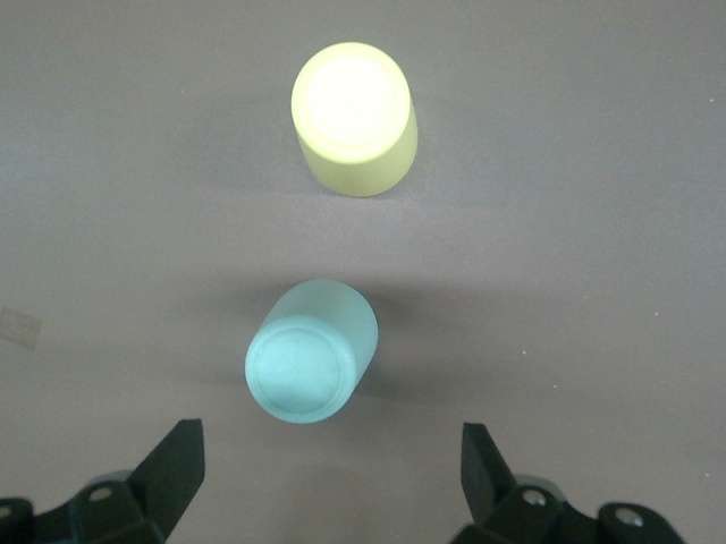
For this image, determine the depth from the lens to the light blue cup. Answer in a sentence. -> In this image, the depth of the light blue cup is roughly 21.5 centimeters.
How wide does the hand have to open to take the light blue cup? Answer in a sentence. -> To grasp the light blue cup, the gripper must open about 5.7 centimeters.
